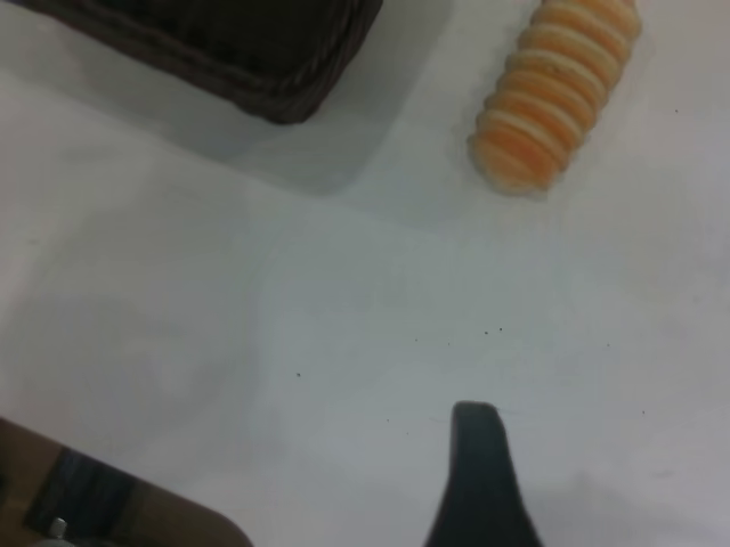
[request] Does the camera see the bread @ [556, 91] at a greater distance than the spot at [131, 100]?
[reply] no
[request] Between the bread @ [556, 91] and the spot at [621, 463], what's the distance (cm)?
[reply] 20.9 centimetres
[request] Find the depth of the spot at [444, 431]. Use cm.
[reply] 38.9 centimetres
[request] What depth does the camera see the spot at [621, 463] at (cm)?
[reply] 37.7 centimetres
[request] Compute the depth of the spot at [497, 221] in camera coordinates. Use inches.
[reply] 16.6 inches
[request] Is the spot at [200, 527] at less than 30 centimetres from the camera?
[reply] no
